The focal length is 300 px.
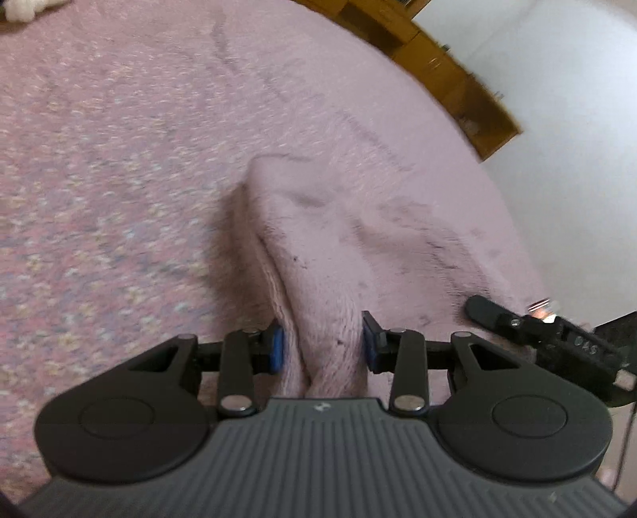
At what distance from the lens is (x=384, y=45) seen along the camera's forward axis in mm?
2105

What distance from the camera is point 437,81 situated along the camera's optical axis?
6.871 ft

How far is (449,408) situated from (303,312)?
83mm

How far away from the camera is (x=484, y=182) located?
87.0cm

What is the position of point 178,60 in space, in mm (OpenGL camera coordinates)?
(-187, 240, -294)

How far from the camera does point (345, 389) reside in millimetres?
118

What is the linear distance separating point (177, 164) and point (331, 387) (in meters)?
0.197

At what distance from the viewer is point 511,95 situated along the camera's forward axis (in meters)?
1.973

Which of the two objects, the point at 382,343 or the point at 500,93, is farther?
the point at 500,93

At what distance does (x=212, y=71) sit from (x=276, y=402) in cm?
39.5

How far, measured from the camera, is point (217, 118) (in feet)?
0.886

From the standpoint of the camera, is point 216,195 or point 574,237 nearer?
point 216,195

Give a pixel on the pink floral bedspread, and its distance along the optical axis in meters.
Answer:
[100,159], 0.165 meters

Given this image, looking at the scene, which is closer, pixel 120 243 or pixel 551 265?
pixel 120 243

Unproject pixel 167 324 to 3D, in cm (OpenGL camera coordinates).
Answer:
(-8.8, -4.4, -14.6)

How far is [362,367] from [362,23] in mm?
2636

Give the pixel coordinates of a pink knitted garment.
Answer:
(327, 255)

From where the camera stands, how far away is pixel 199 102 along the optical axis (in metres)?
0.270

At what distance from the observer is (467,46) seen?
91.38 inches
